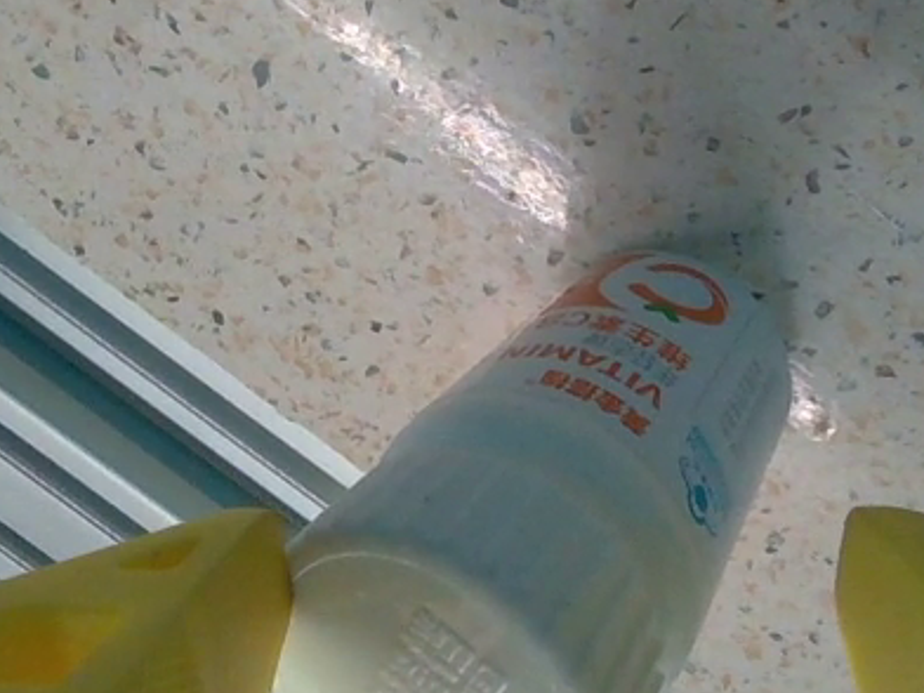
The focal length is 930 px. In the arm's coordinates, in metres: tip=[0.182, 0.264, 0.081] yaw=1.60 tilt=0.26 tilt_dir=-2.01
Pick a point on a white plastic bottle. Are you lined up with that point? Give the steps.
White plastic bottle: at (505, 590)
Spot straight below the gripper: (561, 554)
Error right in the image: about -0.004 m
Error up in the image: about 0.001 m
Image right, in the arm's axes = (cos(yaw), sin(yaw)) = (cos(1.60), sin(1.60)) = (-0.029, 1.000)
Image up, in the arm's axes = (-sin(yaw), cos(yaw)) = (-1.000, -0.029)
Move = error right * image right + error up * image up = -0.004 * (-0.029, 1.000) + 0.001 * (-1.000, -0.029) = (-0.001, -0.004) m
Target = tip + move = (0.182, 0.264) + (-0.001, -0.004) = (0.181, 0.260) m
Length of the move = sqrt((-0.001)^2 + (-0.004)^2) = 0.004 m
Lined up (within 0.02 m)? 0.004 < 0.02, so yes
